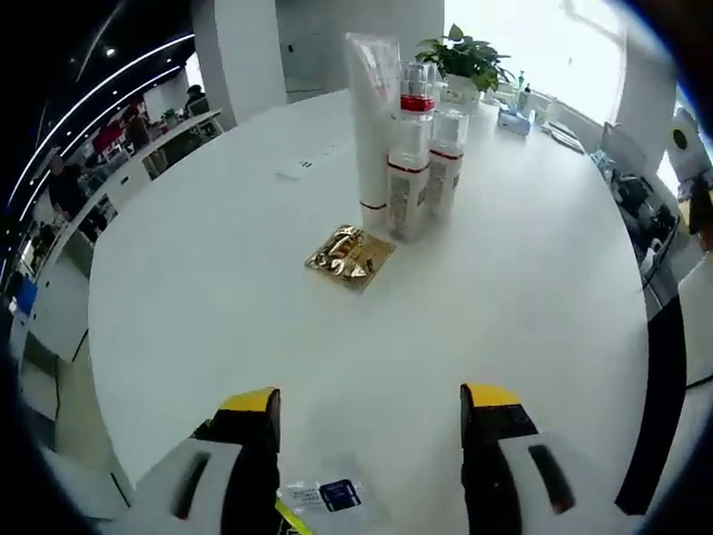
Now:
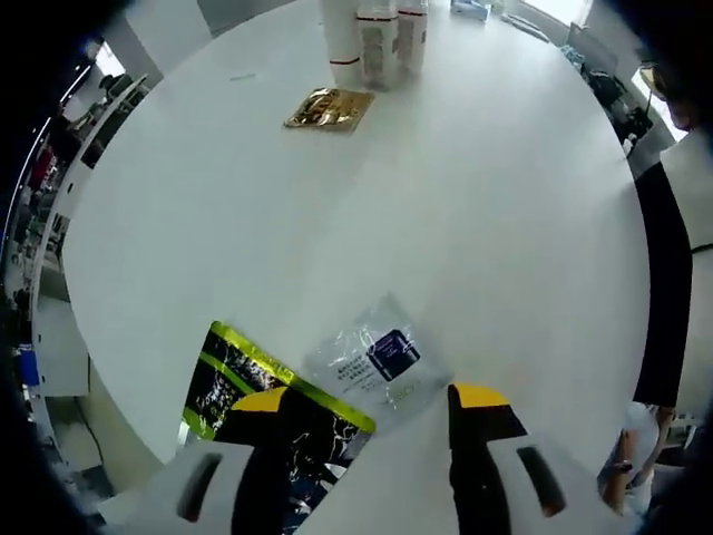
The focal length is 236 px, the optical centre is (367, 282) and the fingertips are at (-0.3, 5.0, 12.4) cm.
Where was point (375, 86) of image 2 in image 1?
[398, 236]
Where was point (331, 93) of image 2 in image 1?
[355, 235]
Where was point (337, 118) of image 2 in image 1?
[352, 271]
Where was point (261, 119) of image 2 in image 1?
[288, 244]
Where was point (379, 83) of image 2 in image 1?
[401, 233]
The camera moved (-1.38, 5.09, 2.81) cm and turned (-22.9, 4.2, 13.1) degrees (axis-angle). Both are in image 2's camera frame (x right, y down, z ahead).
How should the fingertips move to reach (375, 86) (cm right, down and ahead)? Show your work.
Same point in image 1: (398, 236)
Lens distortion: too large to triangulate
Estimated depth ≈ 16.1 cm
Right of the camera ≈ 0.8 cm
Down from the camera ≈ -18.1 cm
From the fingertips = (right, down, depth) - fingertips = (0.8, -18.1, 16.1) - (-0.3, 5.0, 12.4) = (1.1, -23.1, 3.7) cm
Is that point where the fingertips would close? no
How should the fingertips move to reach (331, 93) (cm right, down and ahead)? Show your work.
Same point in image 1: (355, 235)
Lens distortion: too large to triangulate
Estimated depth ≈ 16.7 cm
Right of the camera ≈ -3.4 cm
Down from the camera ≈ -17.9 cm
From the fingertips = (right, down, depth) - fingertips = (-3.4, -17.9, 16.7) - (-0.3, 5.0, 12.4) = (-3.1, -22.9, 4.3) cm
Is that point where the fingertips would close? no
